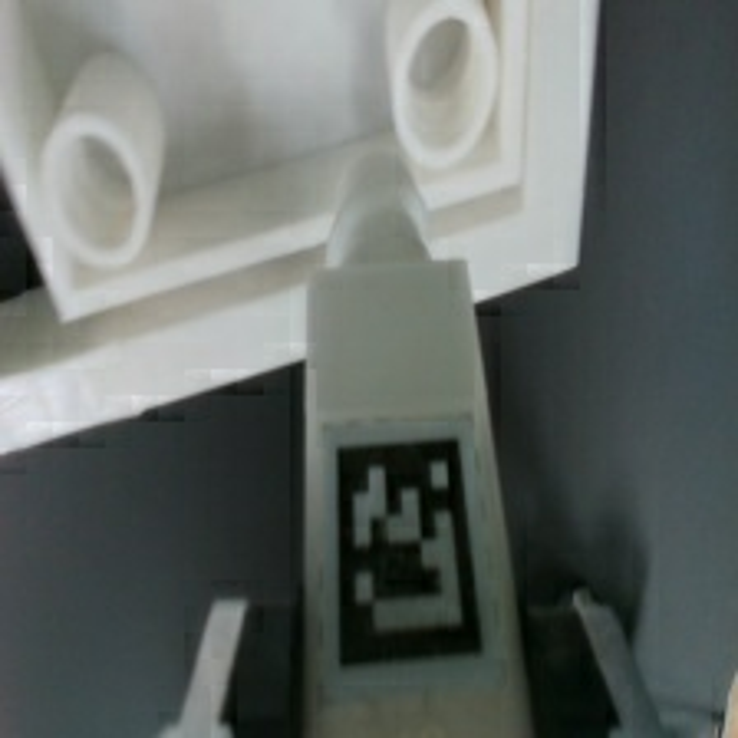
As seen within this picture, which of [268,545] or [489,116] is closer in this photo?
[489,116]

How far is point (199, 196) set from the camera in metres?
0.201

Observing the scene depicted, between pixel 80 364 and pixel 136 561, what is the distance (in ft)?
0.376

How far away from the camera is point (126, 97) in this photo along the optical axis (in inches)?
6.88

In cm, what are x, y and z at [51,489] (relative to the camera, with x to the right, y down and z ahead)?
(-16.4, 3.6, 26.5)

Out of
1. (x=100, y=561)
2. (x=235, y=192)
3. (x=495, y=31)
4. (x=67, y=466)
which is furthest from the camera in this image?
(x=100, y=561)

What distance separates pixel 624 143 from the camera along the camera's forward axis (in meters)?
0.216

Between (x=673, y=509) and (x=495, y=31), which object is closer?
(x=495, y=31)

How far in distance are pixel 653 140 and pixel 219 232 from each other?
0.176 meters

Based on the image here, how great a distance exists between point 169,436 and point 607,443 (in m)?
0.232

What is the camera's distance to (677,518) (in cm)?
32.2

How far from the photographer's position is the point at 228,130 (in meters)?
0.196

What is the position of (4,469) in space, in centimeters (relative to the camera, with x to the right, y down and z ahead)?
(-18.2, 2.9, 25.7)

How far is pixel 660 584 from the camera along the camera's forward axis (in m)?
0.350

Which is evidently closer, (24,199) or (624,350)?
(24,199)

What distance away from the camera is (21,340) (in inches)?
8.11

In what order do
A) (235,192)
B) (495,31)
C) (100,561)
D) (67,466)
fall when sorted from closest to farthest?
(495,31) < (235,192) < (67,466) < (100,561)

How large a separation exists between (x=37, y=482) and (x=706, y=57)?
1.054 ft

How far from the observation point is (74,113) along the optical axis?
165 mm

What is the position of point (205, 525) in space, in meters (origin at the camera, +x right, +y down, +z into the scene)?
(-0.092, 0.050, 0.286)

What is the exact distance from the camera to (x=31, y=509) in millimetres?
269

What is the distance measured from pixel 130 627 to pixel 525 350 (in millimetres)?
249

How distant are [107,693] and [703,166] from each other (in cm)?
37.9
